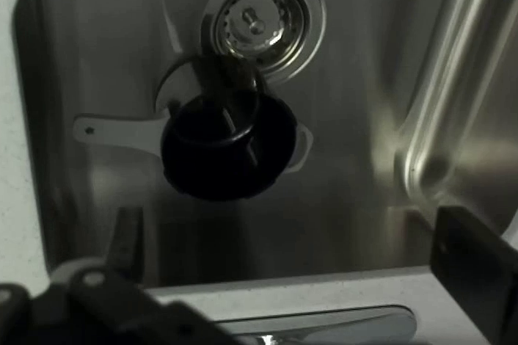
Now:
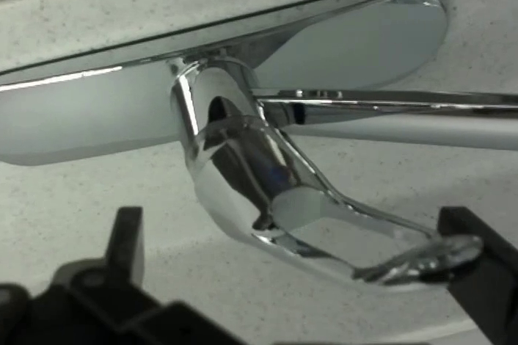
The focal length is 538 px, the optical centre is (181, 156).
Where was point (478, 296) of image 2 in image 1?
on the gripper
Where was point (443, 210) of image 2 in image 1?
on the gripper
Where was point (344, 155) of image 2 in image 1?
out of view
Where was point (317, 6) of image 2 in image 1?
[347, 314]
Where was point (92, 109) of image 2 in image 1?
out of view
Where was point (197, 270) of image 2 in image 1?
out of view
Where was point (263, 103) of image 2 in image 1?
out of view
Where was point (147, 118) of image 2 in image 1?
out of view
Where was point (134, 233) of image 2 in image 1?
on the gripper
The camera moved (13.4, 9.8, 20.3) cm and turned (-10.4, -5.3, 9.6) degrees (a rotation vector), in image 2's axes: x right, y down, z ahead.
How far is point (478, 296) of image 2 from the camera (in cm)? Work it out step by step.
In image 1: it moves with the camera, so can't triangulate
Depth by eye ≈ 13.5 cm
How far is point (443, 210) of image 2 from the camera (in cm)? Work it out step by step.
In image 1: it moves with the camera, so can't triangulate
Depth by eye ≈ 15.8 cm
